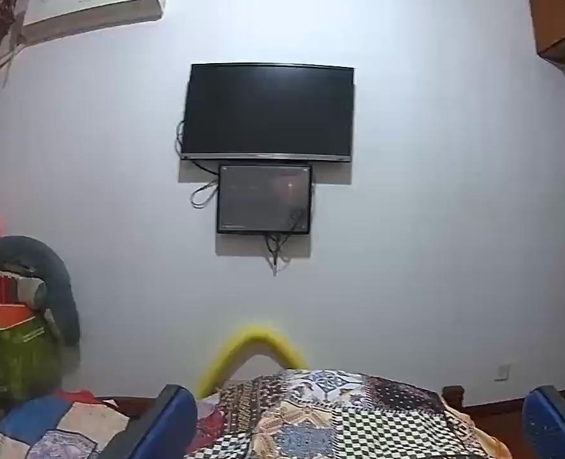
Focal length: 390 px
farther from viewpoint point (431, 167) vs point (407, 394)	Point (431, 167).
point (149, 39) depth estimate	6ft.
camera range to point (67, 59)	6ft.
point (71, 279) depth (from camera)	5ft.
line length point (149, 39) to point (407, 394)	6ft.
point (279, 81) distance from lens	5ft.
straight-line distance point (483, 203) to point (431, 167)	1ft.
